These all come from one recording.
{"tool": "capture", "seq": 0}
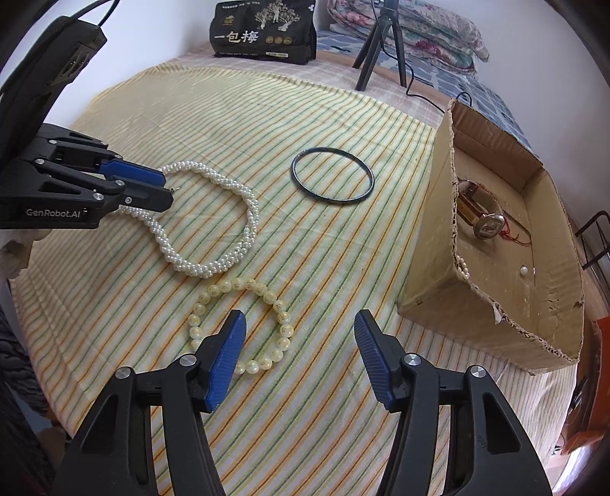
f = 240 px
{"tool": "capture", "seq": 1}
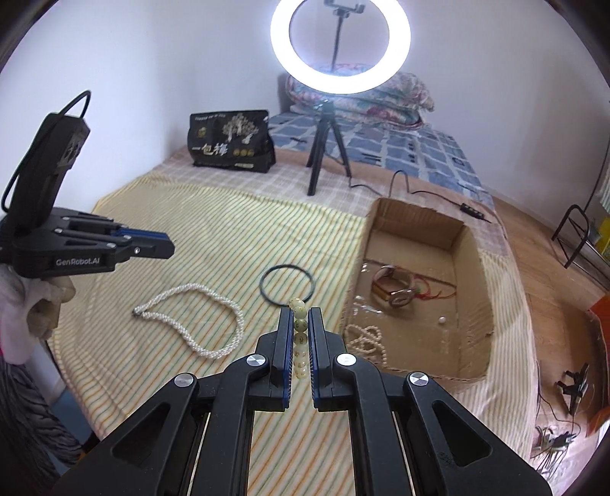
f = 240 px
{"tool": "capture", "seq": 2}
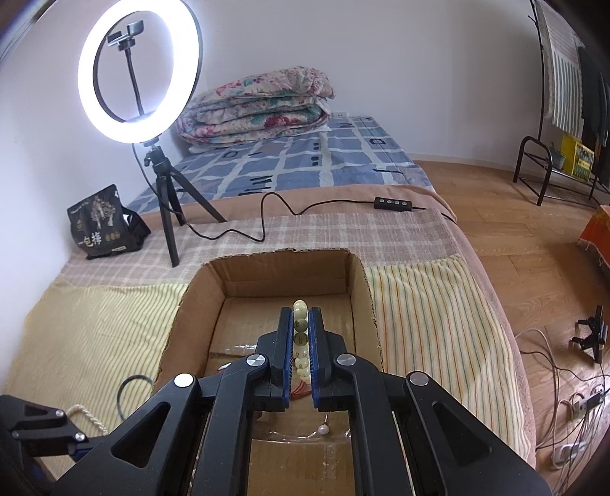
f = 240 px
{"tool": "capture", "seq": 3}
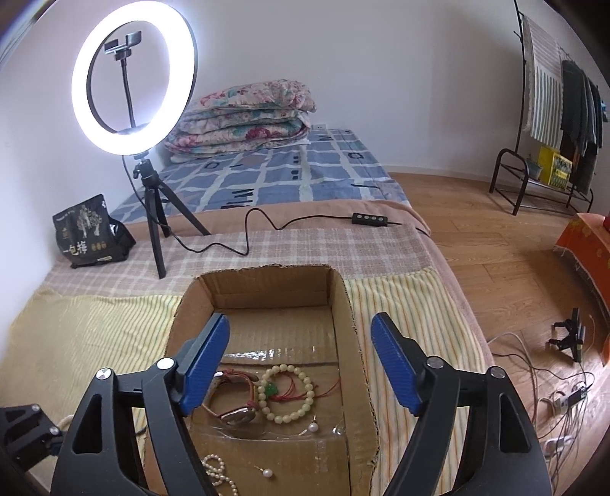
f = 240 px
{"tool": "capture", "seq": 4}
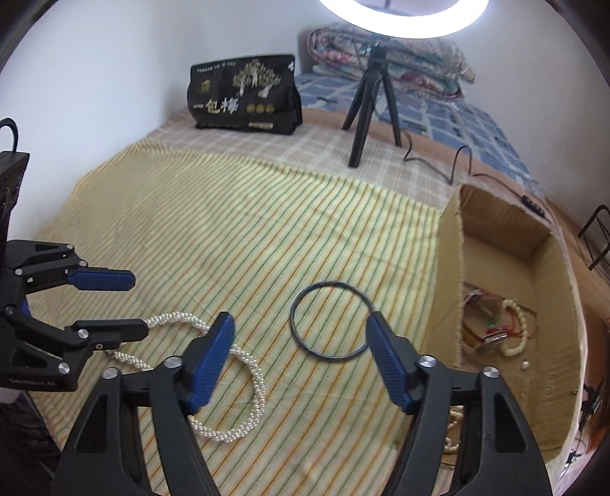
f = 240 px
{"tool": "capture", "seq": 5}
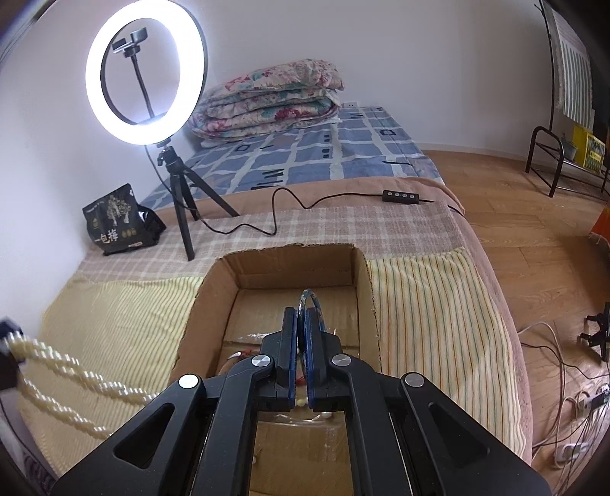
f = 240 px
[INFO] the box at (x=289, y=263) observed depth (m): 0.27
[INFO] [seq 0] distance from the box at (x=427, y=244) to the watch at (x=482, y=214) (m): 0.08
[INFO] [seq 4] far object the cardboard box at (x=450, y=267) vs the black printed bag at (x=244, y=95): black printed bag
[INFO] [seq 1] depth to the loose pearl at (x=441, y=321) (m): 0.25
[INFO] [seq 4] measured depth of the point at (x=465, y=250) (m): 0.22
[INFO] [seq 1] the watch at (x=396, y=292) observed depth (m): 0.26
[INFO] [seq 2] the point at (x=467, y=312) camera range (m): 0.21
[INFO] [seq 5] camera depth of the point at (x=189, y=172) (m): 0.36
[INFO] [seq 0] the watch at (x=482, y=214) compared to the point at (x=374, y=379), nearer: point at (x=374, y=379)
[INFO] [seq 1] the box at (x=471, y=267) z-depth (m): 0.27
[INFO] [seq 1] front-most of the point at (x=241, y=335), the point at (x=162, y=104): point at (x=241, y=335)
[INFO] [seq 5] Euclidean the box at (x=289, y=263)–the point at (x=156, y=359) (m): 0.22
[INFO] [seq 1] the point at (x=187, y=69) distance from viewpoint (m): 0.50
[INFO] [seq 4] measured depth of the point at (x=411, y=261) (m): 0.21
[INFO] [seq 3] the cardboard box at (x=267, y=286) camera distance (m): 0.27
